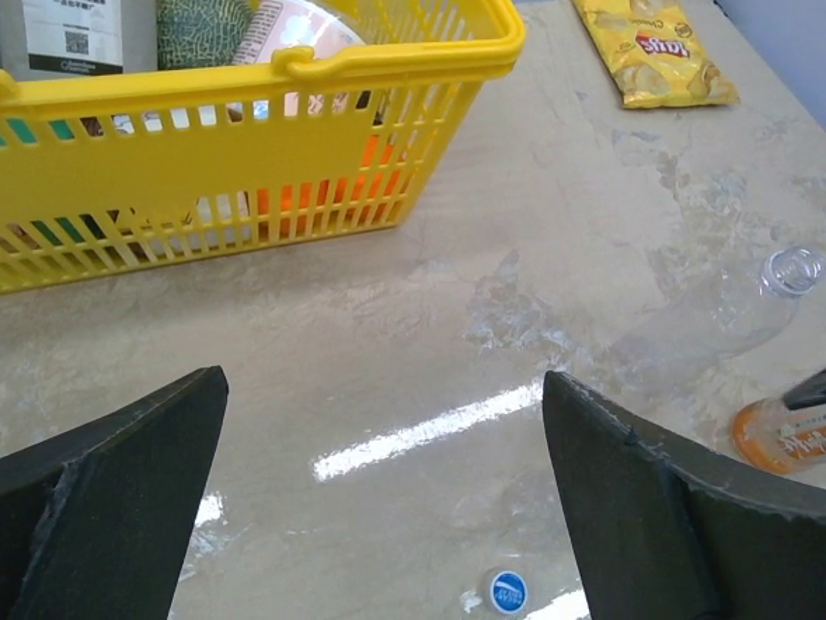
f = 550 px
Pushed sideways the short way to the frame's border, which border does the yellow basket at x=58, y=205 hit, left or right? Left
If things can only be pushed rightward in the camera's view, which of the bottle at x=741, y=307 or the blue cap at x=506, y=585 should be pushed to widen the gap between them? The bottle
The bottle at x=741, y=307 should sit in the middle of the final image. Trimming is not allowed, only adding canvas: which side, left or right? Right
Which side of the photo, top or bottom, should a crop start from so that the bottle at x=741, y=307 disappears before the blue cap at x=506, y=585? Top
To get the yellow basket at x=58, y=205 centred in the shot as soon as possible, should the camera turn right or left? Left
